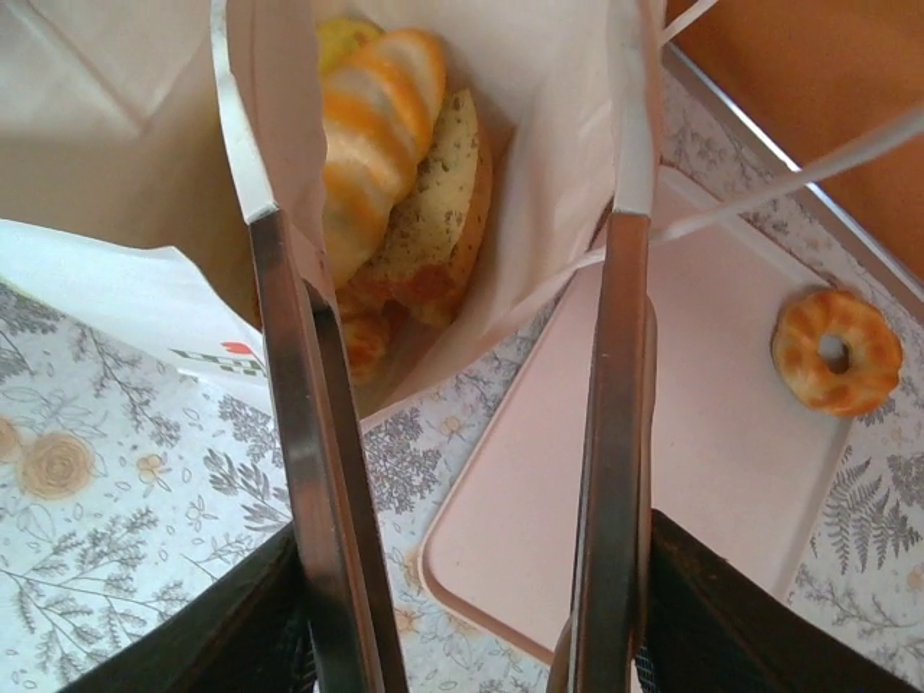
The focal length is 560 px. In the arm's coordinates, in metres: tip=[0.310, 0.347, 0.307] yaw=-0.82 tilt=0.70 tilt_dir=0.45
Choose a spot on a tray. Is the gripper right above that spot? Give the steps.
Tray: at (742, 458)
Where the gripper would land: (366, 482)
Error right in the picture ≈ 0.295 m
Error up in the picture ≈ 0.012 m
Picture right, in the arm's axes = (cos(yaw), sin(yaw)) = (cos(-0.82), sin(-0.82)) = (0.682, -0.731)
Picture up, in the arm's axes = (-sin(yaw), cos(yaw)) = (0.731, 0.682)
Move = error right * picture right + error up * picture up = 0.295 * (0.682, -0.731) + 0.012 * (0.731, 0.682) = (0.210, -0.207) m
Target = tip + move = (0.310, 0.347) + (0.210, -0.207) = (0.520, 0.140) m
Distance to move = sqrt(0.210^2 + (-0.207)^2) = 0.295 m
Lined up (within 0.02 m)? 0.295 >= 0.02, so no
